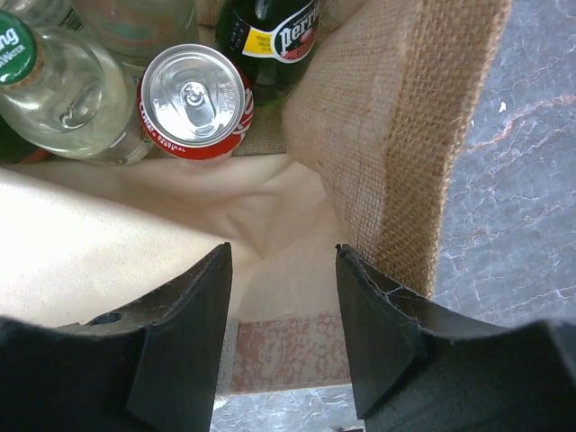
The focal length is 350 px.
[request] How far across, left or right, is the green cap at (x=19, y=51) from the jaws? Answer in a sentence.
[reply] The TCP must translate sideways to align with the green cap at (x=19, y=51), by 9.4 centimetres to the left.
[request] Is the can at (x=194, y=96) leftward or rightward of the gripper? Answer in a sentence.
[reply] Aligning the TCP with the can at (x=194, y=96) requires a shift to the left.
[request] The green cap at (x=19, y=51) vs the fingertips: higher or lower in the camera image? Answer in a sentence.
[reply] In the camera image, the green cap at (x=19, y=51) appears higher than the fingertips.
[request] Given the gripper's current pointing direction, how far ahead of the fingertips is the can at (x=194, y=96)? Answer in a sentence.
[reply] To be level with the can at (x=194, y=96), the gripper must still advance 8.8 centimetres.
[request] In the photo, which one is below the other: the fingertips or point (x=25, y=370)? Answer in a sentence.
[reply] In the photo, point (x=25, y=370) is below the fingertips.
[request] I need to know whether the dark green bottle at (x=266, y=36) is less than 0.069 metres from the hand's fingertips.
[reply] No.
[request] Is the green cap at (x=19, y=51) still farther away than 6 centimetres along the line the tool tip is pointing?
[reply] No.
